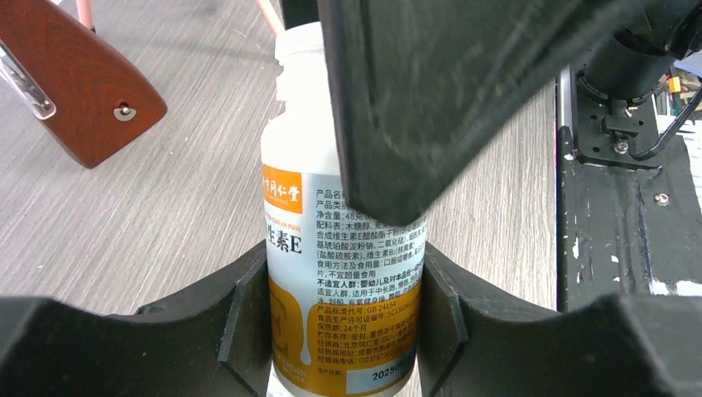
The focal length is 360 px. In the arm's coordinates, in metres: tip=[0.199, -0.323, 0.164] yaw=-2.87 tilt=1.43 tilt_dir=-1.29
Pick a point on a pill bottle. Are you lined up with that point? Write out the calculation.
Pill bottle: at (344, 260)
Where the gripper would land if lowered vertically: (343, 243)
Gap right in the picture ≈ 0.007 m
Gap up in the picture ≈ -0.029 m
Picture right, in the arm's axes = (cos(yaw), sin(yaw)) = (cos(-2.87), sin(-2.87)) = (-0.963, -0.268)
Picture up, in the arm's axes = (-sin(yaw), cos(yaw)) = (0.268, -0.963)
Move = gap right × picture right + gap up × picture up = 0.007 × (-0.963, -0.268) + (-0.029) × (0.268, -0.963) = (-0.015, 0.026) m
Goal = tip + move = (0.199, -0.323) + (-0.015, 0.026) = (0.184, -0.297) m
Length of the move = √((-0.015)² + 0.026²) = 0.030 m
Lined up (within 0.02 m)? 0.030 ≥ 0.02, so no
